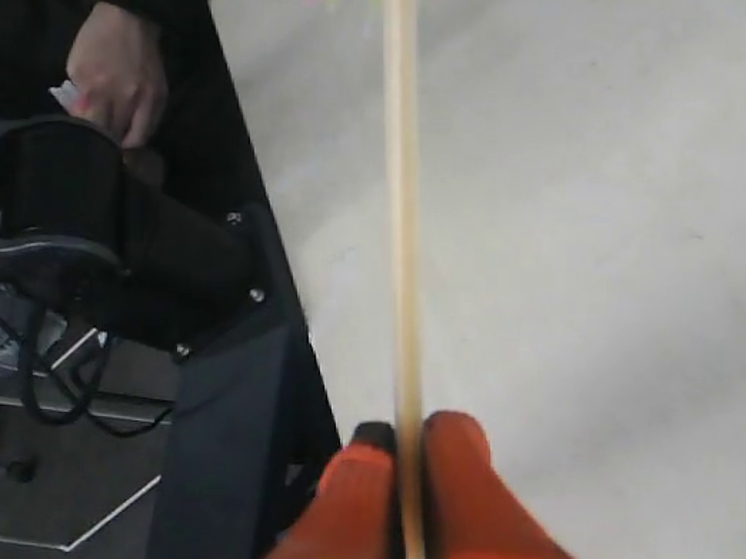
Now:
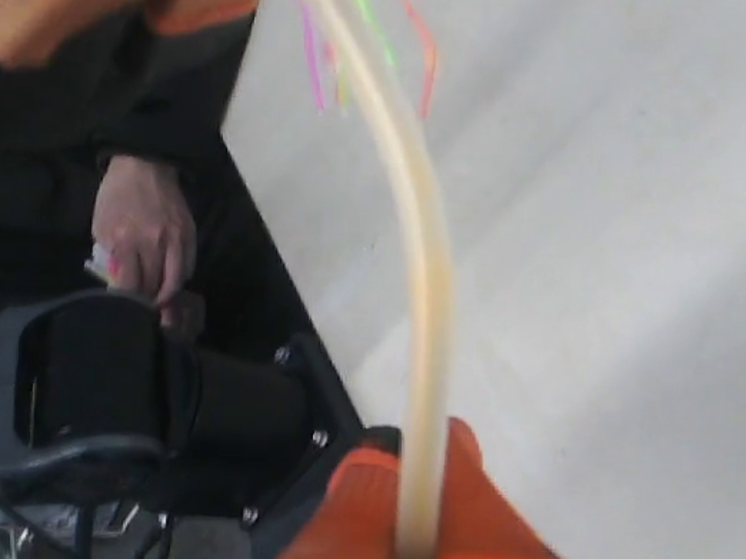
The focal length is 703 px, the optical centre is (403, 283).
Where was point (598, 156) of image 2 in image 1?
[550, 90]
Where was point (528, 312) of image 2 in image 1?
[459, 216]
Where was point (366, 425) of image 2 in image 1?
[300, 293]
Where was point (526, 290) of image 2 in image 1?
[462, 198]
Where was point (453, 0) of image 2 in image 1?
out of view
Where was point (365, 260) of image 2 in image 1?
[326, 148]
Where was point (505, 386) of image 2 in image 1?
[426, 276]
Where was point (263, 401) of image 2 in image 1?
[210, 253]
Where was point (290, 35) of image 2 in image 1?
out of view
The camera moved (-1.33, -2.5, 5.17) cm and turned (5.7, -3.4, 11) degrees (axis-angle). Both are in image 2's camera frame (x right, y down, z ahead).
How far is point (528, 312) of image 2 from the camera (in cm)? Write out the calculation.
Match in image 1: (459, 216)
Lens distortion: small
With the camera's turn undone = (459, 216) rotated by (-5.7, 3.4, -11) degrees = (493, 272)
Disparity in y = 272 - 312 = -40 px
Pixels from centre = 272 - 283 = -11 px
Depth = (focal length * move down - pixels from centre * move ahead) / disparity = (703 * (-2.5) - (-11) * 5.17) / (-40) = (-1757.5 - (-56.87)) / (-40) = -1700.63 / (-40) = 42.5 cm
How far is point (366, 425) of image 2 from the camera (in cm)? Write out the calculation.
Match in image 1: (300, 293)
Lens distortion: small
With the camera's turn undone = (300, 293) rotated by (-5.7, 3.4, -11) degrees = (352, 378)
Disparity in y = 378 - 425 = -47 px
Pixels from centre = 378 - 283 = 95 px
Depth = (focal length * move down - pixels from centre * move ahead) / disparity = (703 * (-2.5) - 95 * 5.17) / (-47) = (-1757.5 - 491.15) / (-47) = -2248.65 / (-47) = 47.8 cm
